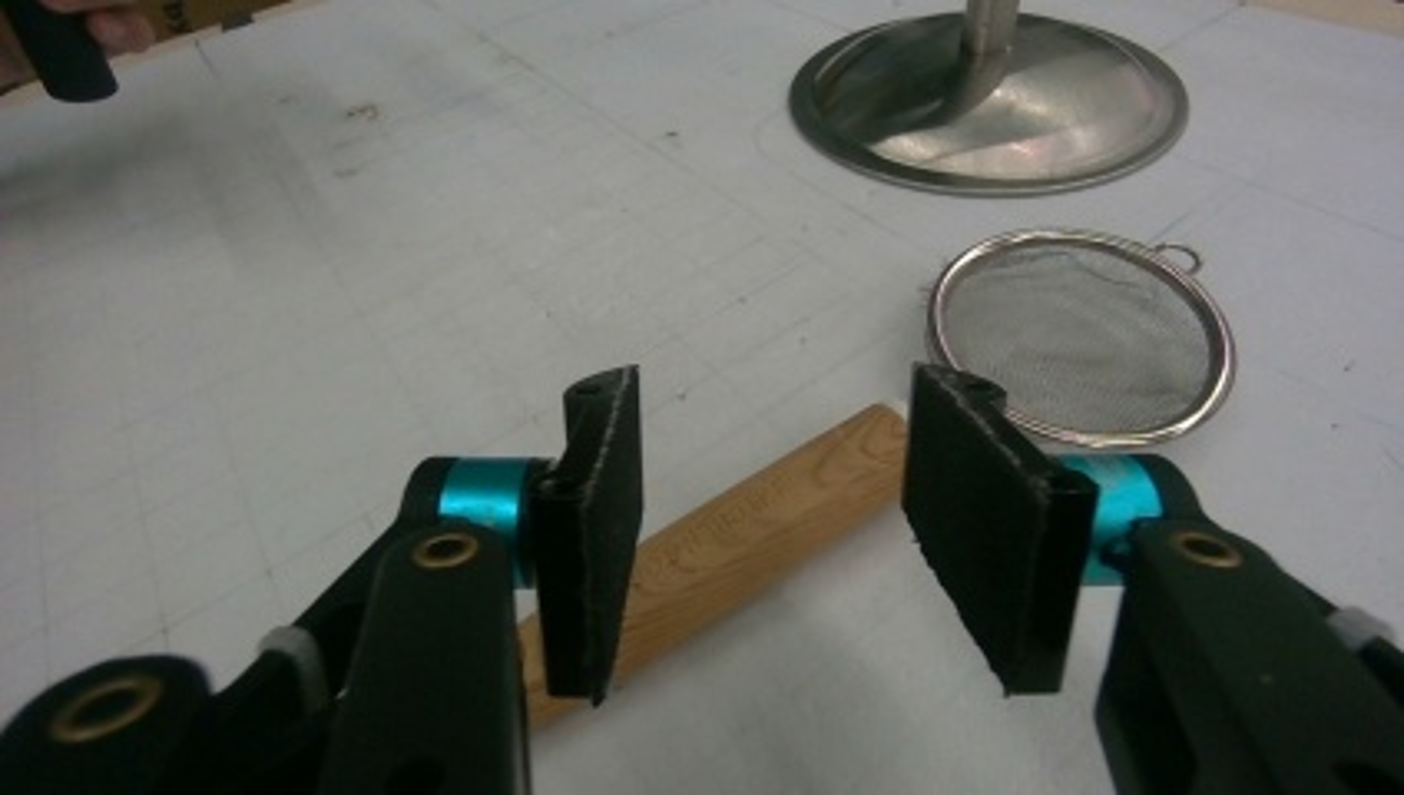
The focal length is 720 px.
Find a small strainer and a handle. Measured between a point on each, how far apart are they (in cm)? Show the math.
Small strainer: at (1071, 316), depth: about 19.8 cm
Handle: at (64, 57), depth: about 25.7 cm
Offset across the image: about 34.5 cm
Depth offset = 25.7 - 19.8 = 5.9 cm
Total distance = sqrt(offset across the image^2 + depth offset^2) = sqrt(34.5^2 + 5.9^2) = 35.0 cm
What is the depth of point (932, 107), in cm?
26.5
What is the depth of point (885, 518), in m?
0.162
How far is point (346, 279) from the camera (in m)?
0.247
